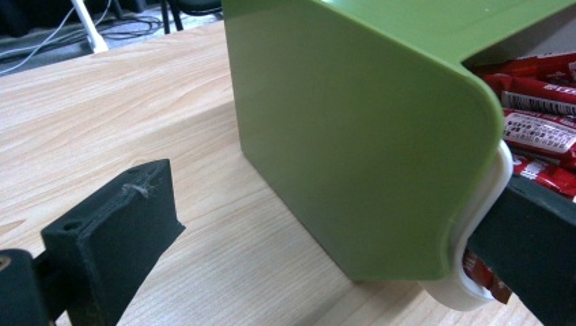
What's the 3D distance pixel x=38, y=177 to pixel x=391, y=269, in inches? 9.3 in.
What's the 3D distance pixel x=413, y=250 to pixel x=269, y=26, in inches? 4.0 in.
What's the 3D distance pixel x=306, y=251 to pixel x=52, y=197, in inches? 6.7 in.
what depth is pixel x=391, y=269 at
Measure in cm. 12.0 cm.
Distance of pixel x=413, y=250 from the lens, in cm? 10.3 cm.
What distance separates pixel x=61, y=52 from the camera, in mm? 1496 mm.
